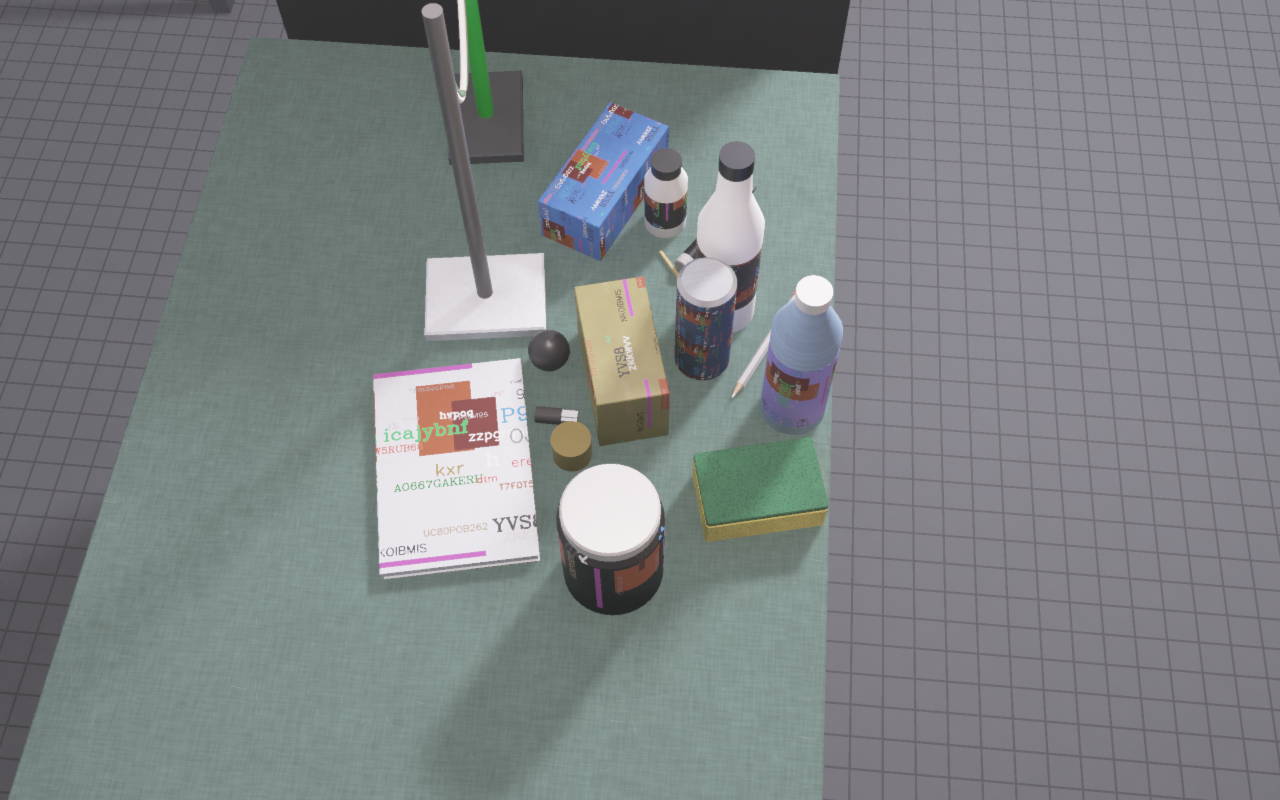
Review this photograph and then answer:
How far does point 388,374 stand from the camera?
1269mm

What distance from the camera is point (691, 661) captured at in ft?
3.747

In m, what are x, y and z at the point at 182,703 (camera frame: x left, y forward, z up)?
(0.384, 1.126, -0.255)

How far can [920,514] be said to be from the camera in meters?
2.231

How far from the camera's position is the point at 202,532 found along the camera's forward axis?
3.950 feet

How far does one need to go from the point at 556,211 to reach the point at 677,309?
0.626 ft

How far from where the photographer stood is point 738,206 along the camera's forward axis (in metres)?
1.154

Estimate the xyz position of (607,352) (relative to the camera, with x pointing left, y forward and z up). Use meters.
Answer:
(0.029, 1.203, 0.043)

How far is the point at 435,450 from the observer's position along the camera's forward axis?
1.229 metres

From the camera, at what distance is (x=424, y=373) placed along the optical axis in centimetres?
127.0

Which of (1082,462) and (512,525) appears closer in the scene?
(512,525)

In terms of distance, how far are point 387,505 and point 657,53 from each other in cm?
71.3

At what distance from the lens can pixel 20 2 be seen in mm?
2827

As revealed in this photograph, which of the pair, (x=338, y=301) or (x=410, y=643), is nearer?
(x=410, y=643)

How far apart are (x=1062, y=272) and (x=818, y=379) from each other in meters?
1.463

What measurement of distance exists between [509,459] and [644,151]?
1.146 feet
